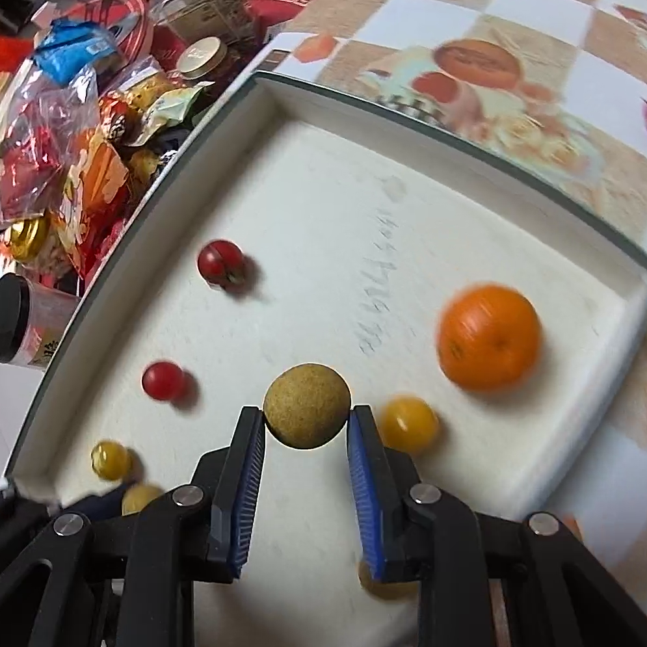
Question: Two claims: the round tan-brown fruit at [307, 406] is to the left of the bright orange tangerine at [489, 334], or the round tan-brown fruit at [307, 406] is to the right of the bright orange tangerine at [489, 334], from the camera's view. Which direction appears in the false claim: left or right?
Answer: right

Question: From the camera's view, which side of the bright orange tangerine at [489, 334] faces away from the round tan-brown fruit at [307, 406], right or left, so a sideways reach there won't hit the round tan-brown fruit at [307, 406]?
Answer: right

